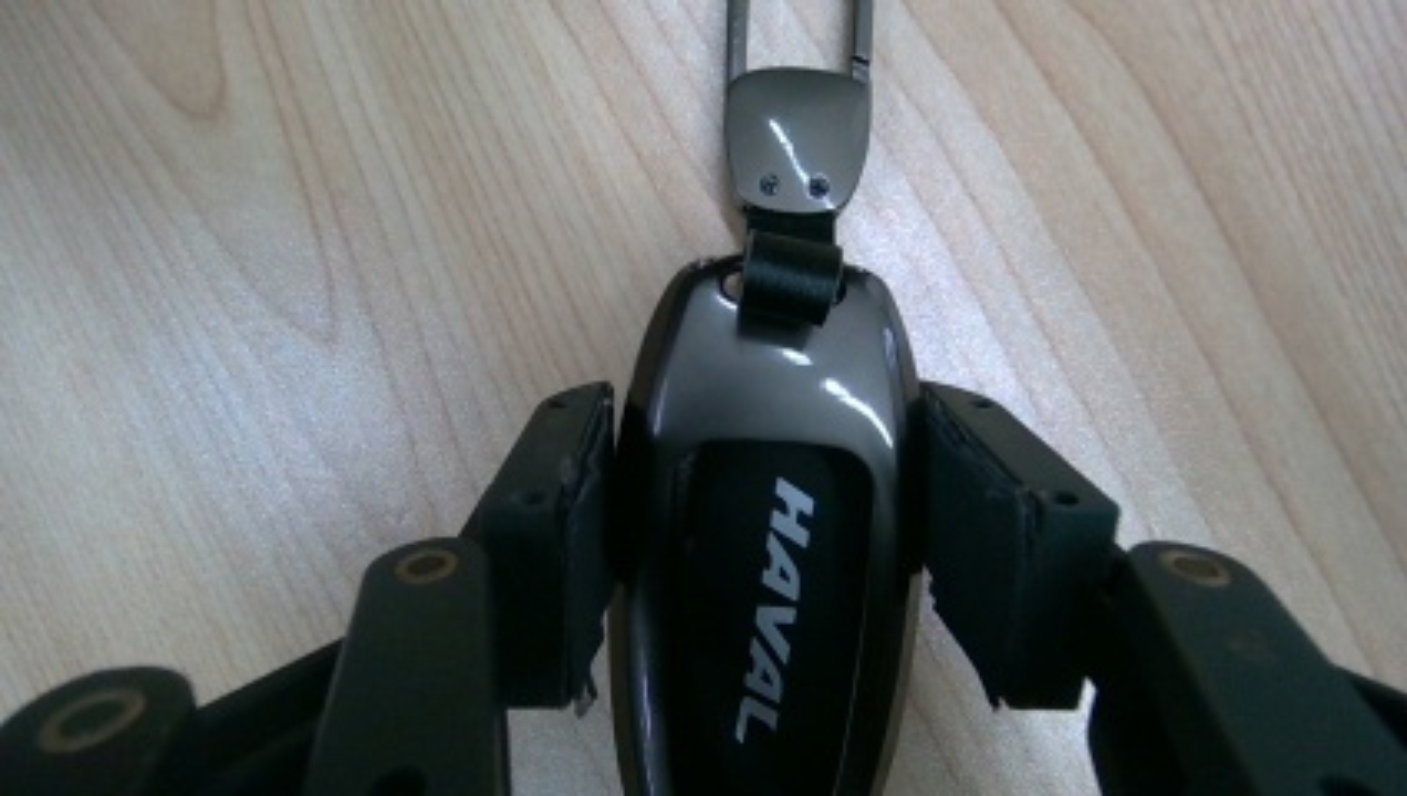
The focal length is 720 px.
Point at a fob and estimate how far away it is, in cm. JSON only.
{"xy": [764, 522], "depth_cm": 8.2}
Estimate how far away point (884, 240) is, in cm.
10.9
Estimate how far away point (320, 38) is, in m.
0.11
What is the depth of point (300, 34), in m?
0.11
